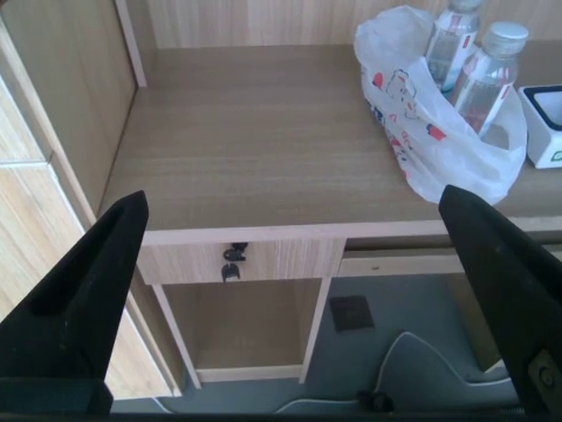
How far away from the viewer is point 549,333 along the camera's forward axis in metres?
0.083

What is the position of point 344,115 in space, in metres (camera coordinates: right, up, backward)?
(0.096, 0.148, -0.609)

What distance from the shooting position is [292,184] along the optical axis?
0.506 metres

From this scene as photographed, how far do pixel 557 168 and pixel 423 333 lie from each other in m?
0.660

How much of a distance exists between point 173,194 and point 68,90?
0.543 ft

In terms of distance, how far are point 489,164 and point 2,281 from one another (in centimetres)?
63.0

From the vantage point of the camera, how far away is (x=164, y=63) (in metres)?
0.686

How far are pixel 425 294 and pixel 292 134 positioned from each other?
79.7 centimetres

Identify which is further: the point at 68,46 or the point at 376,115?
the point at 376,115

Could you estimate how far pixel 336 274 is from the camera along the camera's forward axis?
1.881 feet

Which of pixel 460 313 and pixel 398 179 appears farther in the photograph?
pixel 460 313

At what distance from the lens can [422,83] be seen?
1.508 feet

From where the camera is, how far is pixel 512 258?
9.7 cm

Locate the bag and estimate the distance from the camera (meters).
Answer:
(432, 113), 0.445 meters

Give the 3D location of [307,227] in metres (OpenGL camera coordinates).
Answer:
(0.029, -0.021, -0.464)

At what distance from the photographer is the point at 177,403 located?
93.1 centimetres

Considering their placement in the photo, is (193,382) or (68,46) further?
(193,382)

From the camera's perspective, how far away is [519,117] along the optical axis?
18.91 inches
